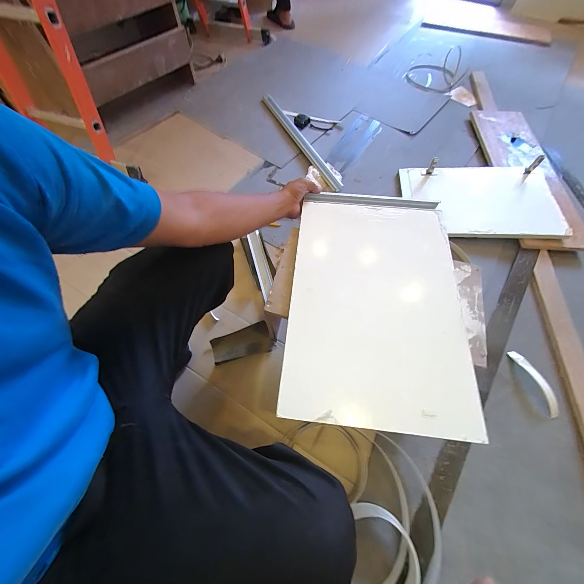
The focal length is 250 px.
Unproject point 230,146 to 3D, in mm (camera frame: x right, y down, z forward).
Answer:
(-290, -682, 1160)

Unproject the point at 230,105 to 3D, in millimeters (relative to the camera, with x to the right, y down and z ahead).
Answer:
(-321, -969, 1282)

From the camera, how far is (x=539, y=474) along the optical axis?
0.591 m

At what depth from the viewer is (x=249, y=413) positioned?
2.157ft

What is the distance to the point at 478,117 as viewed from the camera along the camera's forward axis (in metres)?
1.170

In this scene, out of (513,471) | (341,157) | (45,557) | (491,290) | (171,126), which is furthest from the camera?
(171,126)

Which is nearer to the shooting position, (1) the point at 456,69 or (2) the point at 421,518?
(2) the point at 421,518

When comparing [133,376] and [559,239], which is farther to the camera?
[559,239]

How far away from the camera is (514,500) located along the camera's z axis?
568 millimetres

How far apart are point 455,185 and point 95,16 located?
1.466 m

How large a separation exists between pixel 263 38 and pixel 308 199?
1606 millimetres

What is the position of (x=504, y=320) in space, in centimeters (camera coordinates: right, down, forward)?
(65.0, 8.7, 75.4)

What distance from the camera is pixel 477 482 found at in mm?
592

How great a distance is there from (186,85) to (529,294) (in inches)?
67.85

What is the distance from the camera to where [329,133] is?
1173 millimetres

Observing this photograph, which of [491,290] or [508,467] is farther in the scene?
[491,290]

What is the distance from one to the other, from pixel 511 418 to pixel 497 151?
1.099m

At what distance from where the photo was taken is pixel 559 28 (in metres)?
1.518

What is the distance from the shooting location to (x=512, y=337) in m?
0.729

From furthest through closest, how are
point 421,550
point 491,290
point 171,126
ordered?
point 171,126, point 491,290, point 421,550

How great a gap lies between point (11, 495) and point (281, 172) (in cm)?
110.1

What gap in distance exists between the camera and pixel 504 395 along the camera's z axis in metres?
0.667

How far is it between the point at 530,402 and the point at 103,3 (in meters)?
1.871
